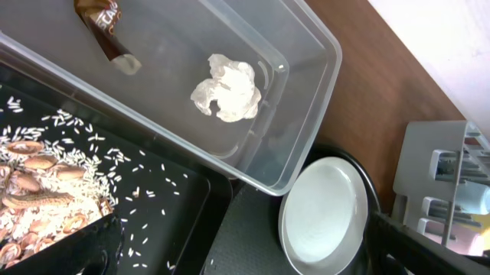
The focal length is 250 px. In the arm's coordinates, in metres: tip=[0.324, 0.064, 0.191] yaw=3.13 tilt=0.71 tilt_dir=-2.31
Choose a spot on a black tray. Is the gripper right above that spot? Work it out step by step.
Black tray: pixel (181, 231)
Going straight down, the gripper lands at: (152, 175)
Error right in the image ≈ 0.033 m
Error up in the image ≈ -0.066 m
Image right, in the arm's axes = (cos(yaw), sin(yaw)) = (cos(3.13), sin(3.13)) = (-1.000, 0.012)
Image up, in the arm's axes = (-sin(yaw), cos(yaw)) = (-0.012, -1.000)
Move = error right × image right + error up × image up = 0.033 × (-1.000, 0.012) + (-0.066) × (-0.012, -1.000) = (-0.032, 0.066) m
Target = tip + move = (0.324, 0.064) + (-0.032, 0.066) = (0.292, 0.130) m
Length of the move = √((-0.032)² + 0.066²) = 0.073 m
Lined up (within 0.02 m)? 0.073 ≥ 0.02, so no
